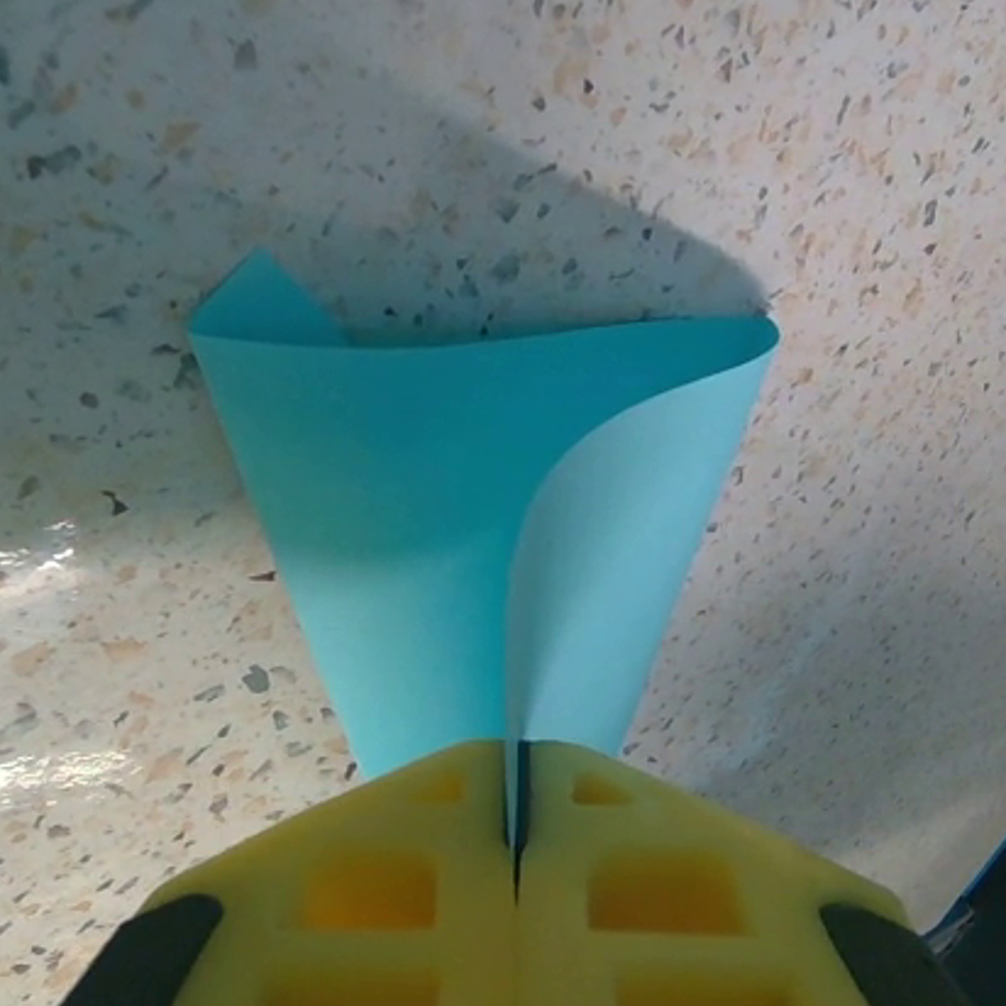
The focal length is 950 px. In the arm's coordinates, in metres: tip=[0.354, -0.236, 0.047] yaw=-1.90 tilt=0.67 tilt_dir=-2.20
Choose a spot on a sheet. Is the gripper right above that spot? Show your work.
Sheet: pixel (460, 494)
Where the gripper would land: (357, 600)
Error right in the image ≈ 0.014 m
Error up in the image ≈ 0.010 m
Image right, in the arm's axes = (cos(yaw), sin(yaw)) = (cos(-1.90), sin(-1.90)) = (-0.323, -0.946)
Image up, in the arm's axes = (-sin(yaw), cos(yaw)) = (0.946, -0.323)
Move = error right · image right + error up · image up = 0.014 · (-0.323, -0.946) + 0.010 · (0.946, -0.323) = (0.005, -0.016) m
Goal = tip + move = (0.354, -0.236) + (0.005, -0.016) = (0.359, -0.252) m
Length of the move = √(0.005² + (-0.016)²) = 0.017 m
Lined up (within 0.02 m)? 0.017 < 0.02, so yes
